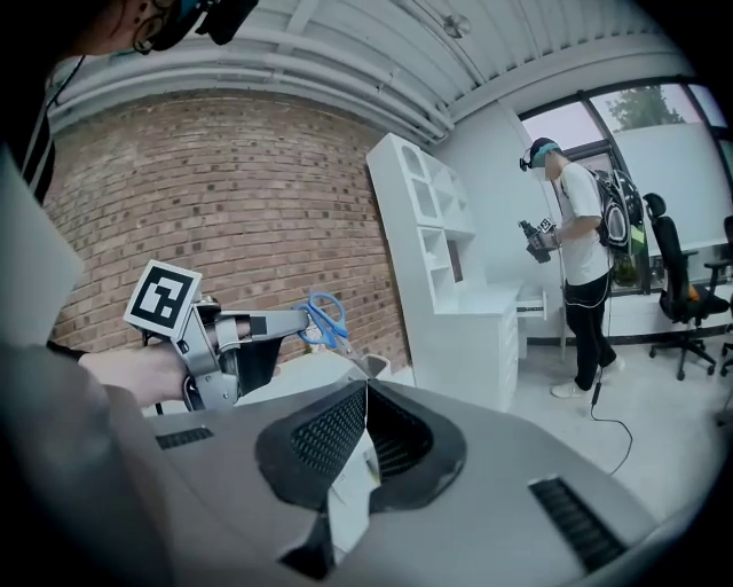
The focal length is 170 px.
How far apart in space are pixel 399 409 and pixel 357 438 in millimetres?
42

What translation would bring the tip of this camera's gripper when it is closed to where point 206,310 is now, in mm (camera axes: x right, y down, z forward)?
(-141, -39, 19)

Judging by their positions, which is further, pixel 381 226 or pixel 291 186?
pixel 381 226

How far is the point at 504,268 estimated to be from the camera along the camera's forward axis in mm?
1534

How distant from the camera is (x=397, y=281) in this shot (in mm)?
1099

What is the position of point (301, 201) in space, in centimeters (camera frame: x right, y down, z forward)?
(-35.2, -51.0, 84.0)

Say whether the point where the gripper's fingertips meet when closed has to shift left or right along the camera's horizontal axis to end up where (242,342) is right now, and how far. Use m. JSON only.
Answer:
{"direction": "left", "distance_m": 0.119}

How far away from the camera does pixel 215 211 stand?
23.28 inches

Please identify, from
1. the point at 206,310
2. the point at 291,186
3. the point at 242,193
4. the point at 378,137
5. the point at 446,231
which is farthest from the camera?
the point at 378,137

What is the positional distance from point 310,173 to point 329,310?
0.809 m

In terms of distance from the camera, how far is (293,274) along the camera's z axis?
79.9cm

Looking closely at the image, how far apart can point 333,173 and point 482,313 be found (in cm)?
116.9

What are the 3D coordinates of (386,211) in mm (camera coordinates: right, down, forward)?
(126, -535, 1038)

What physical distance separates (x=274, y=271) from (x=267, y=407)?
2.613ft

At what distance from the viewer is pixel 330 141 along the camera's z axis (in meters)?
0.966

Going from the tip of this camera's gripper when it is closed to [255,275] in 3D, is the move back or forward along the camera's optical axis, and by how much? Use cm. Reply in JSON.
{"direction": "forward", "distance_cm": 59.0}

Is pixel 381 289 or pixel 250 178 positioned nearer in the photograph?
pixel 250 178

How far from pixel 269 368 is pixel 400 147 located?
1283mm

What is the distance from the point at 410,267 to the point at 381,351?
55.2 centimetres

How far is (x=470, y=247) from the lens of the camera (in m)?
1.543

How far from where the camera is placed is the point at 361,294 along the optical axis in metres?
1.020

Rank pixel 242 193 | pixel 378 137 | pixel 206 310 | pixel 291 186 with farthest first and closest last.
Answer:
pixel 378 137, pixel 291 186, pixel 242 193, pixel 206 310

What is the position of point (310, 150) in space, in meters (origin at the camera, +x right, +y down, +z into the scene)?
(-0.352, -0.911, 0.878)

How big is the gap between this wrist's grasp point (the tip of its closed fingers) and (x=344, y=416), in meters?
0.029

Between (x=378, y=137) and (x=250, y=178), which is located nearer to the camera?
(x=250, y=178)

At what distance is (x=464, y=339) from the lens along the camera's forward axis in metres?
0.807

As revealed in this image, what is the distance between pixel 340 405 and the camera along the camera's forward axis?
0.078 m
